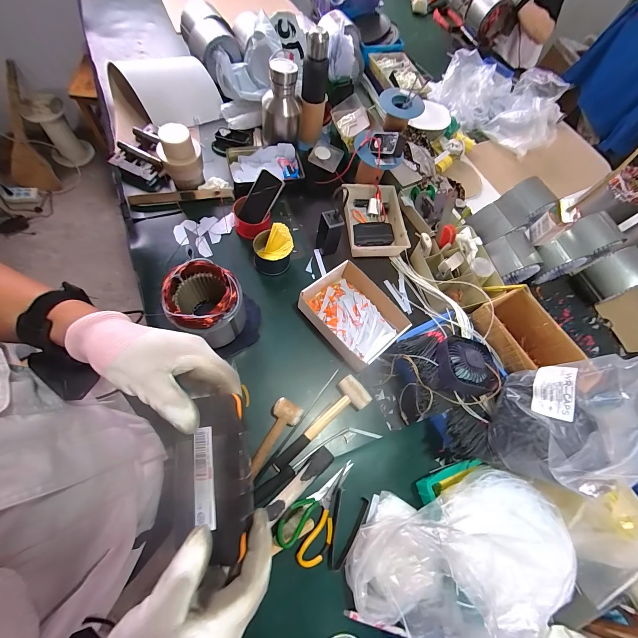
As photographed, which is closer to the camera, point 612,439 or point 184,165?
point 612,439

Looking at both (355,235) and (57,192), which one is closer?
(355,235)

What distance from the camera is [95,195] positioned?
174.4 cm

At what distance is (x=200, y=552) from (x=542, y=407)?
1.998 ft

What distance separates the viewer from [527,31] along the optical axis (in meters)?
1.383

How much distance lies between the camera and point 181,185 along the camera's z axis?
0.883 m

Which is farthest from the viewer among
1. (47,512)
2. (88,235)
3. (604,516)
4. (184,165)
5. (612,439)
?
(88,235)

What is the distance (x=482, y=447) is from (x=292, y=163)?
3.075 feet

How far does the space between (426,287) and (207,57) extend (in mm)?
1063

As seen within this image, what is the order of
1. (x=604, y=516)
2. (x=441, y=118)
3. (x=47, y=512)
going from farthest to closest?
(x=441, y=118), (x=604, y=516), (x=47, y=512)

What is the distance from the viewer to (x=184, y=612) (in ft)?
0.666

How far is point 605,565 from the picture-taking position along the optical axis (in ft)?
1.795

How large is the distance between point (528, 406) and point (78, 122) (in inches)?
105.28

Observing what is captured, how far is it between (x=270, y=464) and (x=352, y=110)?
1114 mm

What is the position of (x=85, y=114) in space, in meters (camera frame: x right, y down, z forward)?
(-1.396, -1.222, 1.786)

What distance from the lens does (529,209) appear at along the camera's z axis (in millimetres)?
901

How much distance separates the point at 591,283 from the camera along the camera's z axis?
90.5 cm

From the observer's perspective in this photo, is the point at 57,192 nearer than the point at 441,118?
No

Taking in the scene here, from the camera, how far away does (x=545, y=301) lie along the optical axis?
3.091 feet

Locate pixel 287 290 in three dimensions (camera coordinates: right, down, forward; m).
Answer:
(-0.087, -0.077, 0.817)

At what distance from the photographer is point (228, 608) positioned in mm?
204

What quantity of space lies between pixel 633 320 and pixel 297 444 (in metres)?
1.195

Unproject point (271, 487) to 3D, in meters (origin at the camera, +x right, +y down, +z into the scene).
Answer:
(-0.099, 0.349, 0.618)
